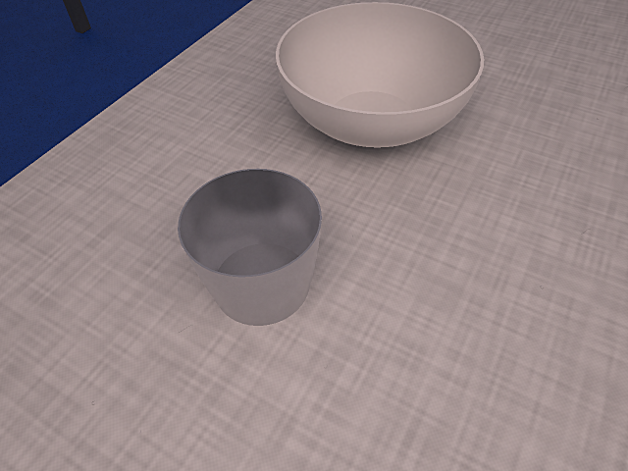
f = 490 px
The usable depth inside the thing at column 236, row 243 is 6 cm.
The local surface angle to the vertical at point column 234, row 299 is 7°.
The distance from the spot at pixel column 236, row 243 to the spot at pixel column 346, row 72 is 20 cm.
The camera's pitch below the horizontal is 51°.
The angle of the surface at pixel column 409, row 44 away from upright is 30°.
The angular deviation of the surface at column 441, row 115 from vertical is 9°.
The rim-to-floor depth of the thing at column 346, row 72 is 6 cm.
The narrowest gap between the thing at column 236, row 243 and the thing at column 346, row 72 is 7 cm.
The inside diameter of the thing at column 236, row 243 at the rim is 7 cm.
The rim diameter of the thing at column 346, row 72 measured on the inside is 15 cm.
